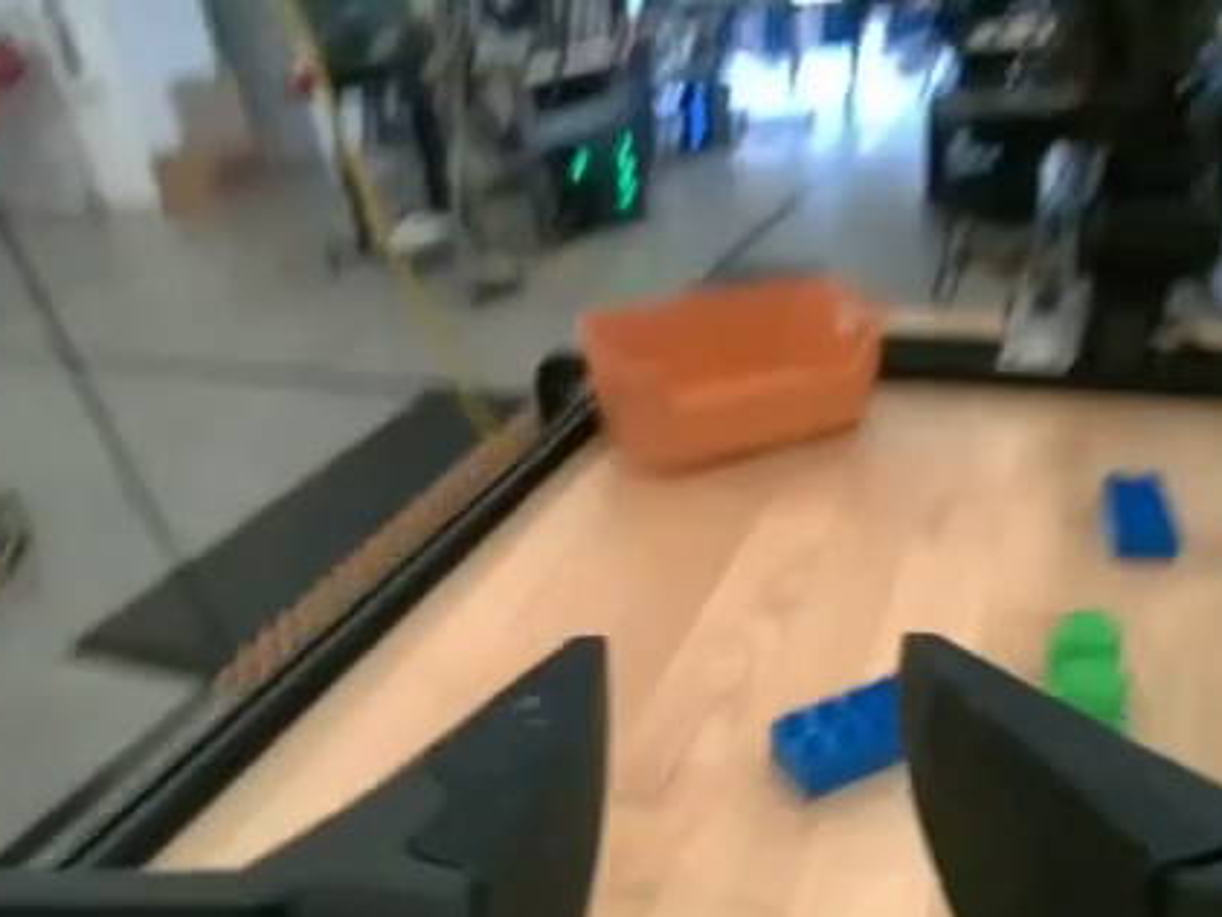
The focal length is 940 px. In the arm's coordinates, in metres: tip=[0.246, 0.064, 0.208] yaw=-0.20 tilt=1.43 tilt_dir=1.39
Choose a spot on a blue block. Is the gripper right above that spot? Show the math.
Blue block: pixel (840, 735)
Where the gripper would land: below the picture
Gap right in the picture ~ 0.044 m
Gap up in the picture ~ 0.208 m
Picture right, in the arm's axes = (cos(yaw), sin(yaw)) = (cos(-0.20), sin(-0.20)) = (0.980, -0.199)
Picture up, in the arm's axes = (-sin(yaw), cos(yaw)) = (0.199, 0.980)
Move = gap right * picture right + gap up * picture up = 0.044 * (0.980, -0.199) + 0.208 * (0.199, 0.980) = (0.085, 0.195) m
New position = tip + move = (0.246, 0.064) + (0.085, 0.195) = (0.331, 0.259) m
Length of the move = sqrt(0.085**2 + 0.195**2) = 0.213 m
Lined up (within 0.02 m)? 0.213 >= 0.02, so no
